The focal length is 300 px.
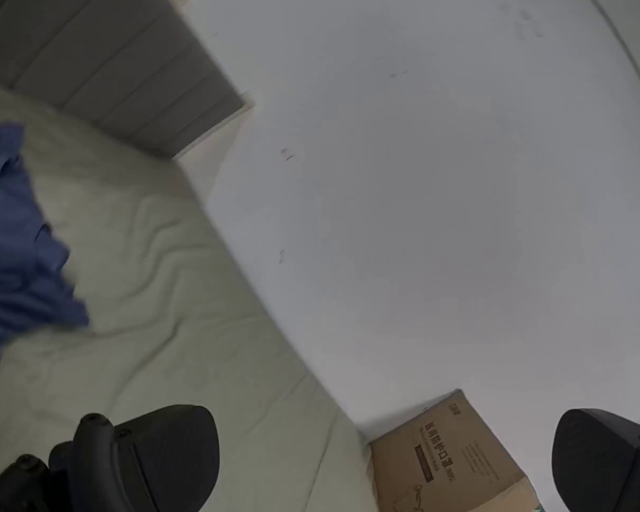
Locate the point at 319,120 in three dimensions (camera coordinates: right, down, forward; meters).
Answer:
(-0.020, -0.527, 1.118)

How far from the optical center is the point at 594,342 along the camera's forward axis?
1.102 metres

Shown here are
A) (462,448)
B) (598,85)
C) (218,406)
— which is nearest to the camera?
(218,406)

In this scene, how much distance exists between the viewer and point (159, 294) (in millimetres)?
608

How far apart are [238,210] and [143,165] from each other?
1.385ft

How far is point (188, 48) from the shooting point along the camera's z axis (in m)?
0.615

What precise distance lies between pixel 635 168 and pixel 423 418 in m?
1.841

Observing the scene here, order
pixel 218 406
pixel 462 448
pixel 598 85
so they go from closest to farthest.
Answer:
pixel 218 406, pixel 462 448, pixel 598 85

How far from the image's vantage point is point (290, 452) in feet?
2.154

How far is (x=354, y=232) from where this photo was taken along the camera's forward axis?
1.148m

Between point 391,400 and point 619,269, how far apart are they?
1424 millimetres

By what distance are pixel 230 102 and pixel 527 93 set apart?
4.226 feet

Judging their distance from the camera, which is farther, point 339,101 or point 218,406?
point 339,101

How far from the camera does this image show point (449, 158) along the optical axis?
109.6cm

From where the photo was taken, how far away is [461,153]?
1.091 m

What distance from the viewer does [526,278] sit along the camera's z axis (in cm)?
111.1

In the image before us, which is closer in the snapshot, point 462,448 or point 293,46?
point 462,448

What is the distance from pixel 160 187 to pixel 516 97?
147.4cm

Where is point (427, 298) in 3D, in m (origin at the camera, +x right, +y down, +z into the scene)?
(0.428, 0.174, 1.151)

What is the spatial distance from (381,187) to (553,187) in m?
0.816

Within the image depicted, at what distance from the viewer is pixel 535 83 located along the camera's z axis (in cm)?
103.3

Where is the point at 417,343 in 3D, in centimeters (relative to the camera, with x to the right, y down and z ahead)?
(39.4, 36.6, 117.0)

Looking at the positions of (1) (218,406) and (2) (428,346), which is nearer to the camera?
(1) (218,406)
